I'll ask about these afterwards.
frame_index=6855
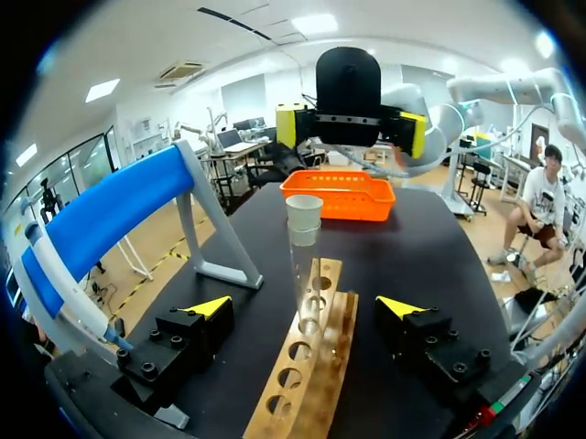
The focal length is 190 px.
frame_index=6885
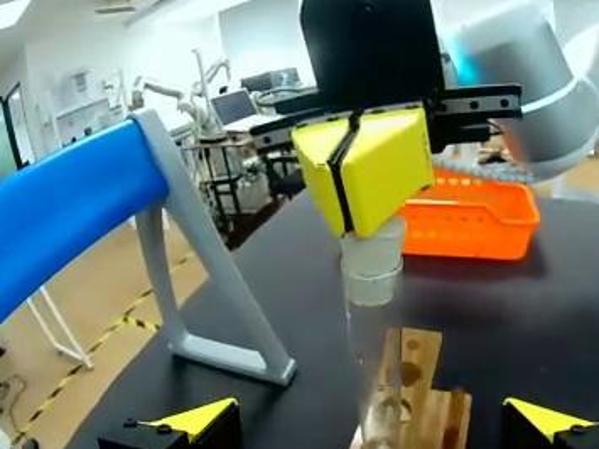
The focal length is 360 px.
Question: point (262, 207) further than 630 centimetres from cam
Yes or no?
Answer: No

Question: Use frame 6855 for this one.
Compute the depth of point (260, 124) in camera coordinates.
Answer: 504.0 centimetres

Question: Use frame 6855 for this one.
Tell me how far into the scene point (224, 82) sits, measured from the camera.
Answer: 423.4 centimetres

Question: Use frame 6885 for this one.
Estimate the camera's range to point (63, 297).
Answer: 237.1 centimetres

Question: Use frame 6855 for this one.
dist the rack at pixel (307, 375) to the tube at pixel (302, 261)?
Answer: 11.0 centimetres

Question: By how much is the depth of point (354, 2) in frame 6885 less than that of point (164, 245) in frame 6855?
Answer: 171.9 centimetres

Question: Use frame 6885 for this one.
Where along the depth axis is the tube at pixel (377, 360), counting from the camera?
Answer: 12.2 centimetres

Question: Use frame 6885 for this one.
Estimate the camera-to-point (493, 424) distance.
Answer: 22.9 centimetres

